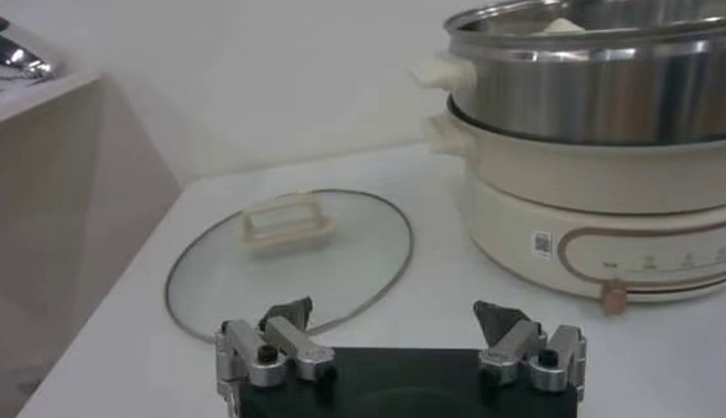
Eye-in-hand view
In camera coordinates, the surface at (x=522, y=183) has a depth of thirty-three centimetres.
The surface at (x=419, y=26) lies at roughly sixty-three centimetres from the camera.
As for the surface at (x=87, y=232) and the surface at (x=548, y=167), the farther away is the surface at (x=87, y=232).
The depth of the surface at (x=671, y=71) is twenty-four centimetres.
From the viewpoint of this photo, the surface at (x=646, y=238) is thirty centimetres away.
